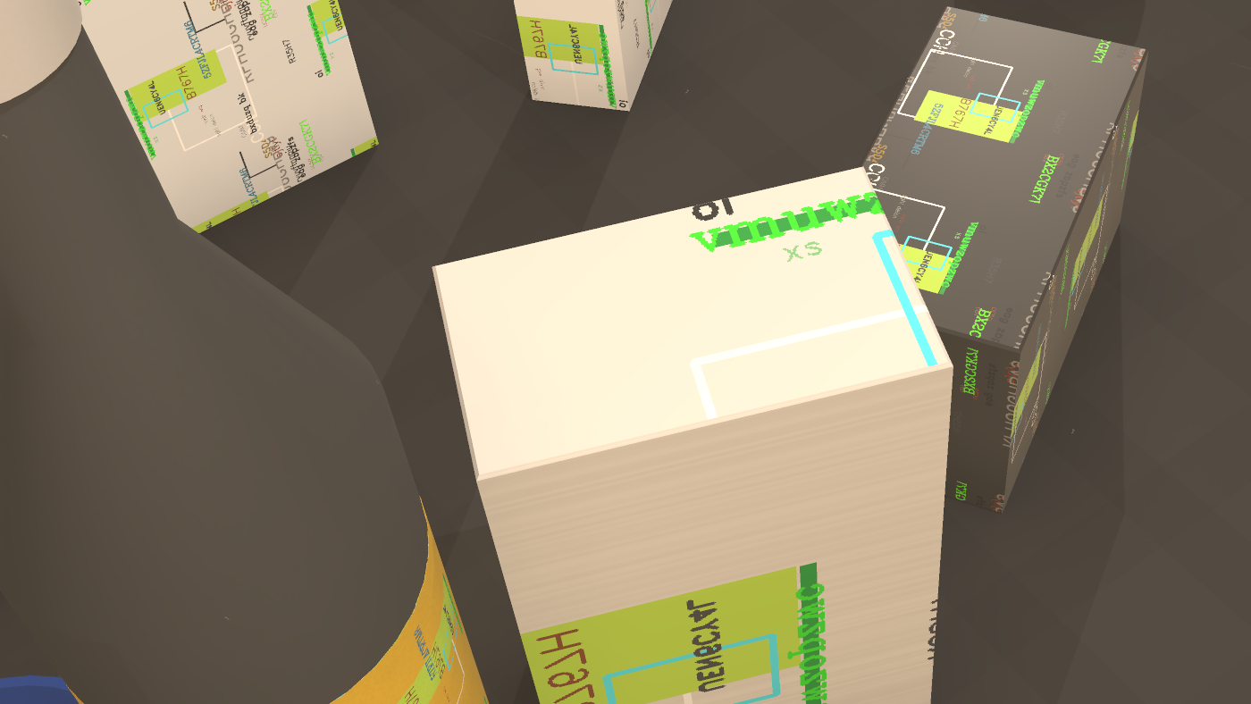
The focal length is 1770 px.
- Guess how far the box located at (x=1006, y=214) is from the lens. No need to be exact.
- 486 millimetres
- is point (x=344, y=624) behind point (x=617, y=525) depth-wise
- No
- Is the gap between the camera and point (x=293, y=360) smaller than 700 millimetres?
- Yes
- Depth to point (x=342, y=105), please. No need to be exact.
- 617 millimetres
- Work out whether point (x=667, y=520) or point (x=411, y=88) is the more distant one.
- Point (x=411, y=88)
- How far is the box located at (x=1006, y=214) away from point (x=667, y=520)? No need to be exact.
- 169 millimetres
- How far does point (x=344, y=624) sit from point (x=293, y=360)? No need to be exact.
- 50 millimetres
- What's the spatial distance between point (x=342, y=105) and point (x=1081, y=409)? No need to be exact.
- 271 millimetres
